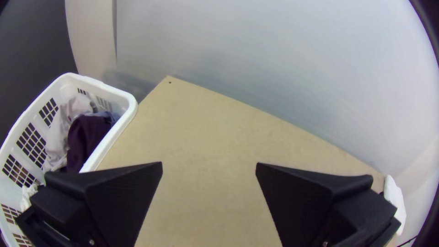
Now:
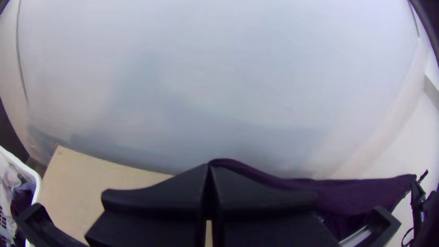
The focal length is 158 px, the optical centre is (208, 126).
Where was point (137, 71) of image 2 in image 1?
[282, 21]
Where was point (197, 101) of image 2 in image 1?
[326, 63]
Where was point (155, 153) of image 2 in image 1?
[269, 110]
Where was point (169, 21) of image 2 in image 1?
out of view
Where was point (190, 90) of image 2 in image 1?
[324, 51]
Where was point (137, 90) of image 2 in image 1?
[278, 39]
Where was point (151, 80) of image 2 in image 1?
[293, 33]
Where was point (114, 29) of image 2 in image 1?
out of view
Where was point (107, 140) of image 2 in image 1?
[221, 87]
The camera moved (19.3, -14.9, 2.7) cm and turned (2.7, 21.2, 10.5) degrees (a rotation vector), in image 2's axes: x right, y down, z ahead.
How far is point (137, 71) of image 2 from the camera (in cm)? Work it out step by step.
Same point in image 1: (282, 21)
Lens distortion: too large to triangulate
Estimated depth: about 34.6 cm
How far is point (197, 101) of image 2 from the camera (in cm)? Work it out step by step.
Same point in image 1: (326, 63)
Lens distortion: too large to triangulate
Estimated depth: about 41.8 cm
